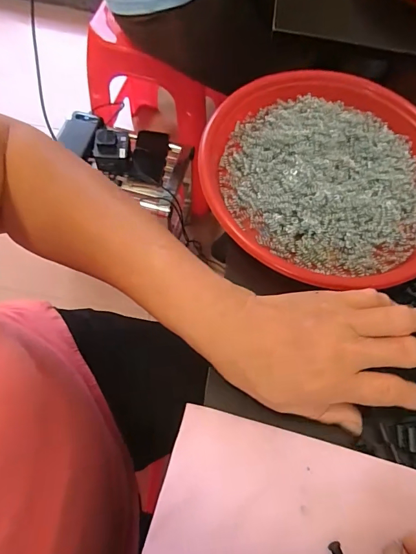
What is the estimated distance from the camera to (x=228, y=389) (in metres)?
0.30

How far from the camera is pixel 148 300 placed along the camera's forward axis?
28.5 centimetres

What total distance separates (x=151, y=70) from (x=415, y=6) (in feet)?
1.89

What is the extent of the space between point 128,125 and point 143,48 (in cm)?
19.4

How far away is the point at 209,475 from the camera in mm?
259

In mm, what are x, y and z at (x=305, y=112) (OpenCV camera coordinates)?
(99, -156, 401)

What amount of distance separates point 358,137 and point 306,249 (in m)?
0.14

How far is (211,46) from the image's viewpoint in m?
0.83

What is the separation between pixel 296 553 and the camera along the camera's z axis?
0.24 m

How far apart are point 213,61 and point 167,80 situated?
0.436ft

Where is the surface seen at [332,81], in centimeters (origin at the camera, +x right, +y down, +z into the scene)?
(13.0, -19.4, 41.7)

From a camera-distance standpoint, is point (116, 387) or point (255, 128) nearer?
point (255, 128)

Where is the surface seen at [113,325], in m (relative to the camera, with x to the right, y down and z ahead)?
(-0.123, 0.072, 0.535)

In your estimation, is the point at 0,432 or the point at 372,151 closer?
the point at 0,432

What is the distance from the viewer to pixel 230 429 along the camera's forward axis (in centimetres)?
27.5

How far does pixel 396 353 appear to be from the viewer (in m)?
0.24

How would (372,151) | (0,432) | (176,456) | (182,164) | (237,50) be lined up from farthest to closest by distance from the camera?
(182,164), (237,50), (372,151), (176,456), (0,432)

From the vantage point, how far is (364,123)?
1.339ft

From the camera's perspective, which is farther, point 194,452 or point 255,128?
point 255,128

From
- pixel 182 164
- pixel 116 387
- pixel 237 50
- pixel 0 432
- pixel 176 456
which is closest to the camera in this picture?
pixel 0 432

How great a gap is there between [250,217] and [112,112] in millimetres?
786

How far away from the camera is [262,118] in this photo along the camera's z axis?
40.7cm

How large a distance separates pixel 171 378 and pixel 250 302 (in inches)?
11.66
